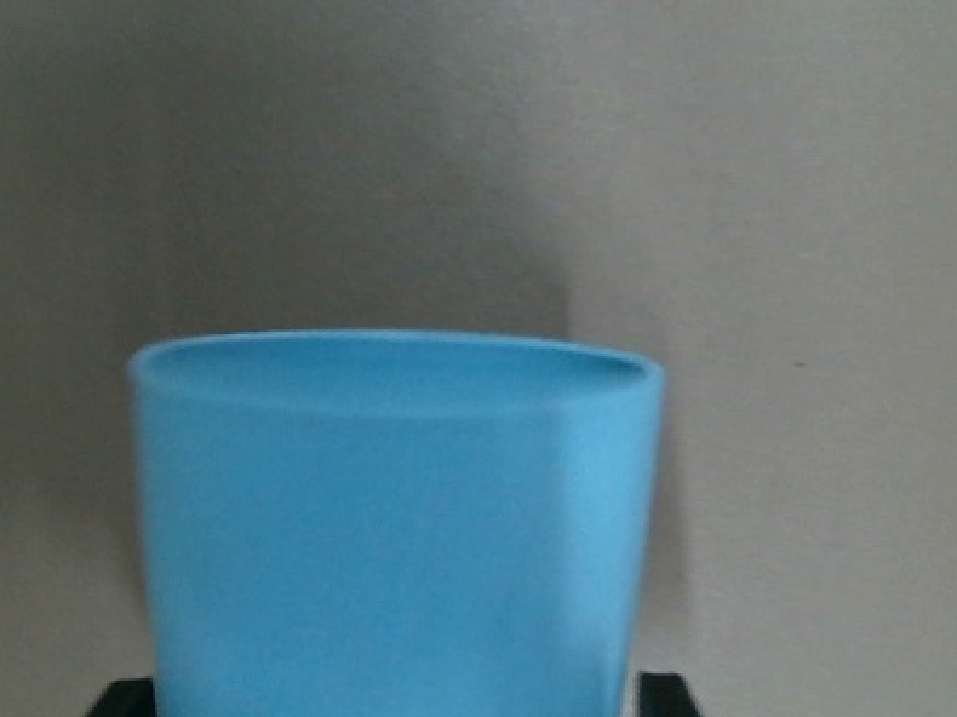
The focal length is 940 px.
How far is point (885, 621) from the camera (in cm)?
18.5
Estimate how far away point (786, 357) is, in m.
0.183
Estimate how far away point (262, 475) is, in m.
0.120
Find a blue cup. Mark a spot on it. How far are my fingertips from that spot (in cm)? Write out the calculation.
Where the fingertips would meet: at (399, 708), depth ≈ 16.4 cm
Blue cup: at (398, 519), depth ≈ 11.9 cm
Ahead = object depth - fingertip depth = 11.9 - 16.4 = -4.5 cm
Right of the fingertips ≈ 0.3 cm
Down from the fingertips ≈ -4.0 cm
Distance = sqrt(ahead^2 + right^2 + down^2) = sqrt((-4.5)^2 + 0.3^2 + (-4.0)^2) = 6.0 cm
